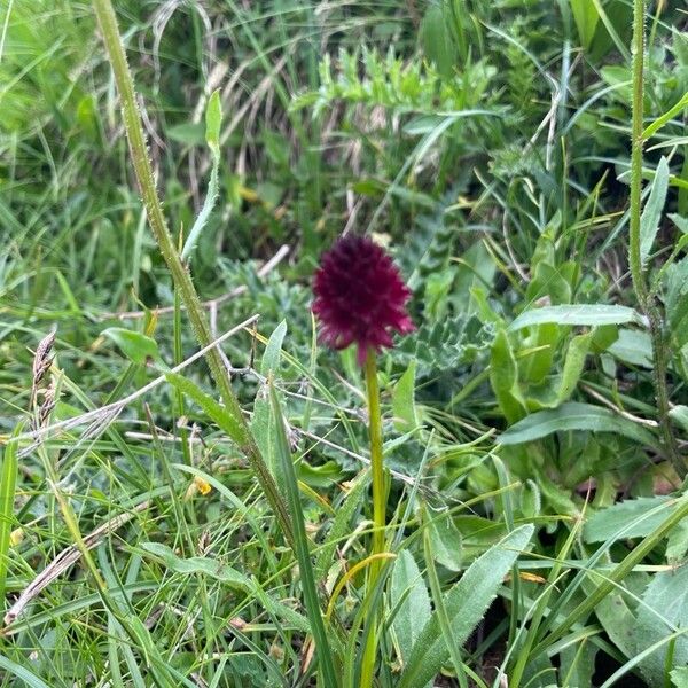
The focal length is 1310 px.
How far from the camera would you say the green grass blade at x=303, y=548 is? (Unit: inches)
The green grass blade at x=303, y=548 sits about 9.0 inches away.
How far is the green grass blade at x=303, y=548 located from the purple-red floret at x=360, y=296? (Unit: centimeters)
They're about 4.8 centimeters apart.
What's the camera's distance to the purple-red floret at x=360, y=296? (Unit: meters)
Somewhere near 0.211 meters.
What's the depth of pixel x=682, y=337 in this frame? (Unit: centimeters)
Maybe 28.9 centimeters.
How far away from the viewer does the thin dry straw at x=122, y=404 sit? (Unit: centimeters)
Maybe 25.0 centimeters.
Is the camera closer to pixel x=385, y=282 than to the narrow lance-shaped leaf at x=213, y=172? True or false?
true
